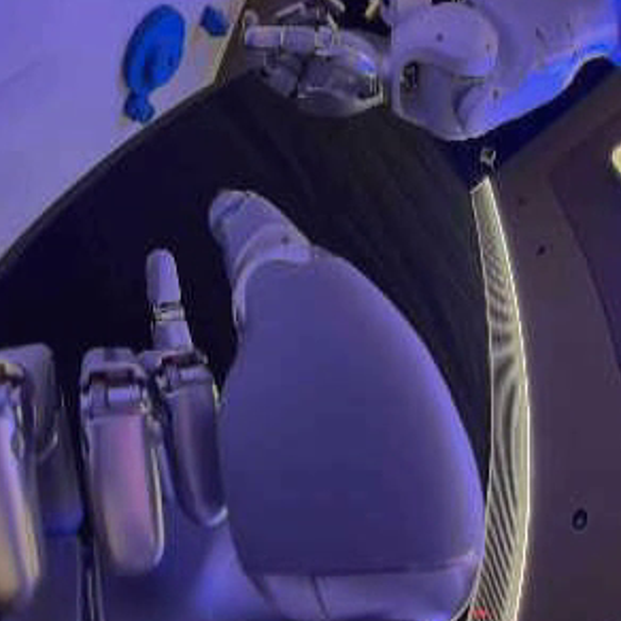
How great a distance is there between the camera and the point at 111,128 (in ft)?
0.590

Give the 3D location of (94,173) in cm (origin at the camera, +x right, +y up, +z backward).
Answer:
(-18.6, 10.3, -19.3)

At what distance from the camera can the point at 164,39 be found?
0.153m

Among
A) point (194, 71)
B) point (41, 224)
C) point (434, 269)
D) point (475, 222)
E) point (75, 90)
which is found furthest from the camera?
point (475, 222)

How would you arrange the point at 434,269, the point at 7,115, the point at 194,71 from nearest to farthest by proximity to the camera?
the point at 7,115
the point at 194,71
the point at 434,269

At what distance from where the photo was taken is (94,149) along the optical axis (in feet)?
0.569

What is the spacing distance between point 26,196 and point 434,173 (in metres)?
2.155

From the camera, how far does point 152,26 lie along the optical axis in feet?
0.448

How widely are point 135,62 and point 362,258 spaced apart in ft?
3.124

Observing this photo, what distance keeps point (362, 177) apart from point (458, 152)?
5.563 feet

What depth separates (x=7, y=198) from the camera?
0.104 metres

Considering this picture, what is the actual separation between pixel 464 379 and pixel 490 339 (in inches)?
18.93

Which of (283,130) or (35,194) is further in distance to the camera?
(283,130)

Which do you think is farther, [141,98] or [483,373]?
[483,373]

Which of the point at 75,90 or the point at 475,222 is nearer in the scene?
the point at 75,90

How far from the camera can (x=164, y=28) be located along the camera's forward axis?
147 millimetres

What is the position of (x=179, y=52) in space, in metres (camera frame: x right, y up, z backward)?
(-0.094, 0.169, -0.176)

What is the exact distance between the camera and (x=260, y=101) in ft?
3.240

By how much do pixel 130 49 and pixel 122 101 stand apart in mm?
45

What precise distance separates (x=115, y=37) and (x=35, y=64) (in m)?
0.063

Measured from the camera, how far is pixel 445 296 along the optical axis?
1.360 metres

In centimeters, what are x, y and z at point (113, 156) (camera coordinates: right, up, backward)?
(-17.6, 12.0, -20.7)

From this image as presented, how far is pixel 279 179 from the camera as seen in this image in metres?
0.912
